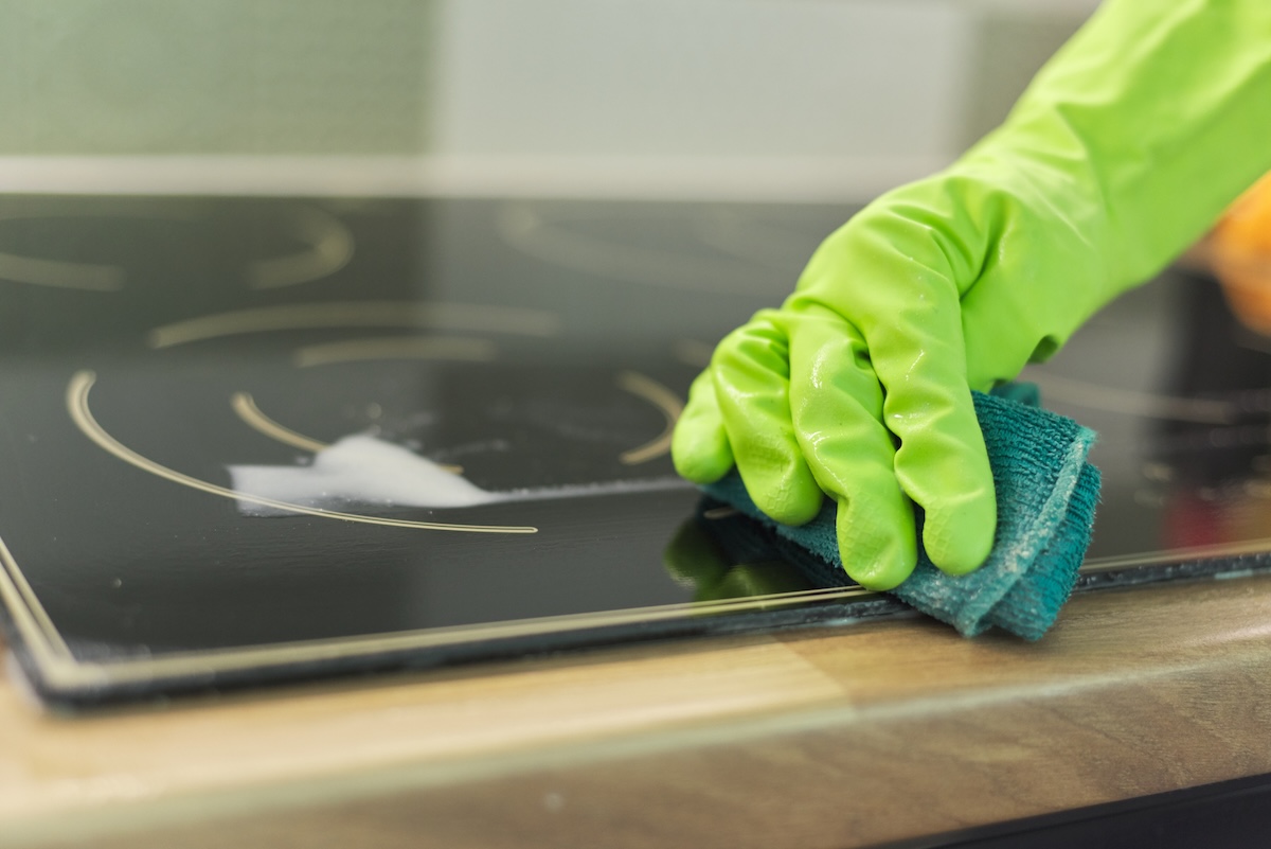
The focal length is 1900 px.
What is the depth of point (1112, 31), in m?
0.651
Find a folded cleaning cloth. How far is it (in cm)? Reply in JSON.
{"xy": [1024, 527], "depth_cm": 53.4}
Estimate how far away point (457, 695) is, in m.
0.477
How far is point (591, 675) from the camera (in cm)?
49.5
